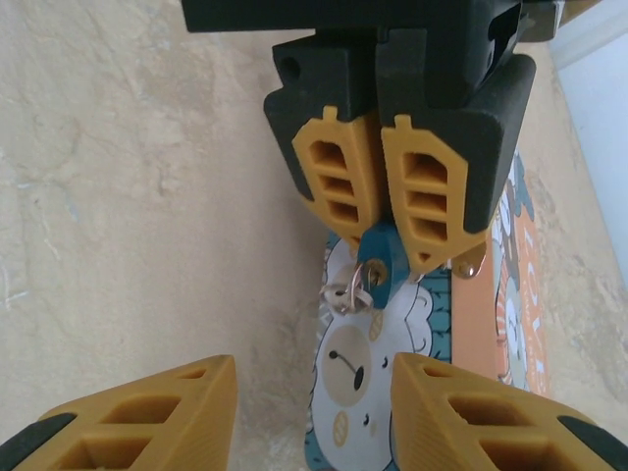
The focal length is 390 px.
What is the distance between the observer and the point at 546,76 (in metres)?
0.493

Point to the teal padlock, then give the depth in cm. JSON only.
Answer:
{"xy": [378, 257], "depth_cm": 11.5}

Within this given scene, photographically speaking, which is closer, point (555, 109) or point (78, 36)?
point (78, 36)

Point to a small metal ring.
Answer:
[343,290]

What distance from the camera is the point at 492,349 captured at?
124 mm

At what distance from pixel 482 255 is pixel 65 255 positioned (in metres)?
0.166

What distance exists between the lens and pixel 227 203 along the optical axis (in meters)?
0.209

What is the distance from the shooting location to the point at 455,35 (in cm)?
6.7

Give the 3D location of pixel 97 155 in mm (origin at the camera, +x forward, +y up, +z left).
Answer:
(179, 36, 100)

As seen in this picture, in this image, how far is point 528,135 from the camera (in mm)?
423

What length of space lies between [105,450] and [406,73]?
0.277 feet

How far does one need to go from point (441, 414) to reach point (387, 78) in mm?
63

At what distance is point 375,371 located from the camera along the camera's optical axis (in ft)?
0.482

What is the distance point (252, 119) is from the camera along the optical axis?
0.759 ft

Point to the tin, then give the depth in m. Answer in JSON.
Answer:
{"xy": [358, 417], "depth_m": 0.147}

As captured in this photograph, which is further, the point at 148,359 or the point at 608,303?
the point at 608,303

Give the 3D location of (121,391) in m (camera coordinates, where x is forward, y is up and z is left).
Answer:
(0.073, -0.030, 0.036)

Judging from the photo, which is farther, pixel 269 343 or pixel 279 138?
pixel 269 343

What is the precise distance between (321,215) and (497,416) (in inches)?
2.97

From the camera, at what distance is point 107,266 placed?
0.558ft
